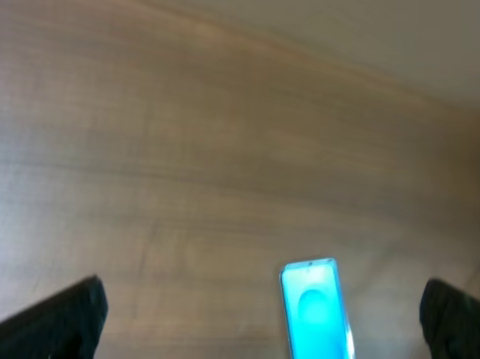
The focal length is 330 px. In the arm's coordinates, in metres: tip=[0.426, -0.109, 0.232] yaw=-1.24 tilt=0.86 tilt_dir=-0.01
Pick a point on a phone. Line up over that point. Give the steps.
Phone: at (320, 337)
Going straight down, the gripper lands at: (174, 293)
Error right in the image ≈ 0.154 m
Error up in the image ≈ -0.042 m
Image right, in the arm's axes = (cos(yaw), sin(yaw)) = (cos(-1.24), sin(-1.24)) = (0.325, -0.946)
Image up, in the arm's axes = (-sin(yaw), cos(yaw)) = (0.946, 0.325)
Move = error right · image right + error up · image up = 0.154 · (0.325, -0.946) + (-0.042) · (0.946, 0.325) = (0.010, -0.159) m
New position = tip + move = (0.426, -0.109) + (0.010, -0.159) = (0.436, -0.268) m
Length of the move = √(0.010² + (-0.159)²) = 0.159 m
Already lined up (within 0.02 m)? 0.159 ≥ 0.02, so no
